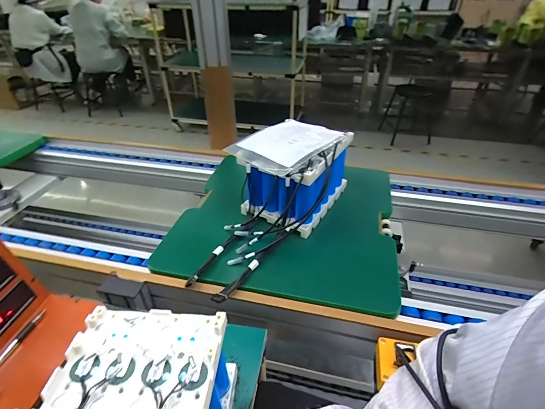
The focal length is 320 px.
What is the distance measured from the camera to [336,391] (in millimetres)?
825

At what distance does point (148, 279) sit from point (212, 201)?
285 millimetres

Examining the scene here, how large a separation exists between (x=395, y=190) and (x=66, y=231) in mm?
1309

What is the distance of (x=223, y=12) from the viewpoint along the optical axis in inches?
31.66

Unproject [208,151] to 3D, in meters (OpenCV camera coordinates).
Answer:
(-0.209, -0.174, 1.046)

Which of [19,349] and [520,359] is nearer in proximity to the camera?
[520,359]

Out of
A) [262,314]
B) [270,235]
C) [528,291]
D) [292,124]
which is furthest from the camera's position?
[528,291]

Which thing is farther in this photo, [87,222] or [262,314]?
[87,222]

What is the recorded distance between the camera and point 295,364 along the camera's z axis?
0.903 m

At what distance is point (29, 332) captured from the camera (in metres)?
0.474

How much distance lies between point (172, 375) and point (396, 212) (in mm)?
763

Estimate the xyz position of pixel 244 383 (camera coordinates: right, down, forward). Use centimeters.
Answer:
(-4.4, 27.8, 49.6)

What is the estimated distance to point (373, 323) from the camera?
21.35 inches

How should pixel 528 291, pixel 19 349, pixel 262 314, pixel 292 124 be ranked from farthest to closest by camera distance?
pixel 528 291, pixel 292 124, pixel 262 314, pixel 19 349

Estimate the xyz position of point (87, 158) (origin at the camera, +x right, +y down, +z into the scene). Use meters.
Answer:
(-0.635, -0.158, 1.092)

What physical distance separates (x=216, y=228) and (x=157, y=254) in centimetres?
15.1

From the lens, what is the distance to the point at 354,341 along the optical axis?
0.578m

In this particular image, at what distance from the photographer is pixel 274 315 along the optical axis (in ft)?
1.916

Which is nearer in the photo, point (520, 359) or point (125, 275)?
point (520, 359)

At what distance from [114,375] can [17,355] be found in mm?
207

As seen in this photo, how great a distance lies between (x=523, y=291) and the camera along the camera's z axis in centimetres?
107.5

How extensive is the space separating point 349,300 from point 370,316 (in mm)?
211

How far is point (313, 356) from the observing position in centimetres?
89.0
